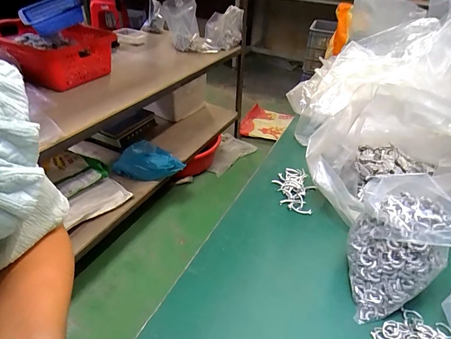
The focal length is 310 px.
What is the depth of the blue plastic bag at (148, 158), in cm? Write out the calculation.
Endpoints: (112, 164), (186, 164)
Physical span: about 30.9 cm
Span in the image = 186 - 112 = 74 px
Depth = focal length * physical span / span in the image = 310 * 30.9 / 74 = 129.4 cm
